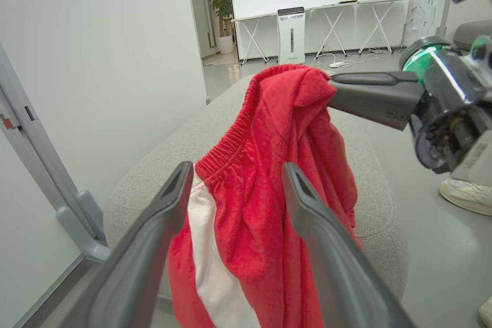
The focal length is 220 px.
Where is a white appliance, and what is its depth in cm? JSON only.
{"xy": [290, 16], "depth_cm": 269.1}
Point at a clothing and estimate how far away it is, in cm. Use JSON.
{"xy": [240, 270], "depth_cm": 14.3}
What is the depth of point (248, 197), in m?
0.153
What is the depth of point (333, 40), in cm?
312.5
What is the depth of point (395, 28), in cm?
284.9
